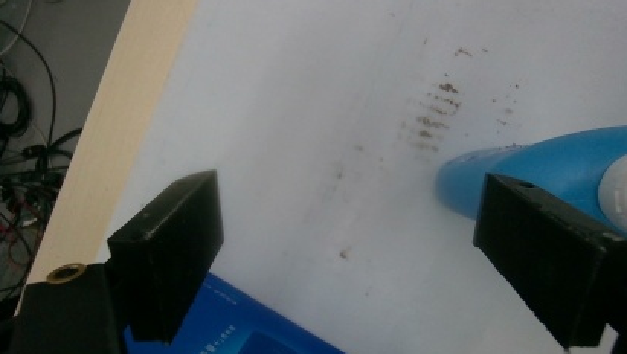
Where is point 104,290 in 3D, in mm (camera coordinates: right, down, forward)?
(-38, 21, 60)

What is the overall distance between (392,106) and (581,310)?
25.9cm

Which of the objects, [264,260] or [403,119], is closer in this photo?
[403,119]

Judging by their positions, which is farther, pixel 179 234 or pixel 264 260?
pixel 264 260

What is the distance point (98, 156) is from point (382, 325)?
1.193ft

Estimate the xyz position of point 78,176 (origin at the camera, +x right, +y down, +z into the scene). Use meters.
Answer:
(-0.279, -0.001, 0.392)

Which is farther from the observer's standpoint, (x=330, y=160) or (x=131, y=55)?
(x=131, y=55)

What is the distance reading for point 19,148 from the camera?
1.21 metres

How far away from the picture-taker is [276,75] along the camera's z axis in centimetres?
32.5

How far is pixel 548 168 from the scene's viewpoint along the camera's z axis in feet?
0.45

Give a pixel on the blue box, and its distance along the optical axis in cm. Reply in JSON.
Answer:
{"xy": [244, 334], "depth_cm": 27.4}

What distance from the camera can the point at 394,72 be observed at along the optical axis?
0.994 ft

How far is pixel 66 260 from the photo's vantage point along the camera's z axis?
39.5cm

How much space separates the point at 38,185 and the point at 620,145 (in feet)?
5.06

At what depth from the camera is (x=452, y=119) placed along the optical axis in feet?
0.96

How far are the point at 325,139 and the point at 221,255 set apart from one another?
159mm

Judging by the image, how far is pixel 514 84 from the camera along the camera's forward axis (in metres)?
0.28

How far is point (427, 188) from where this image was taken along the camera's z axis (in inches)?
11.76
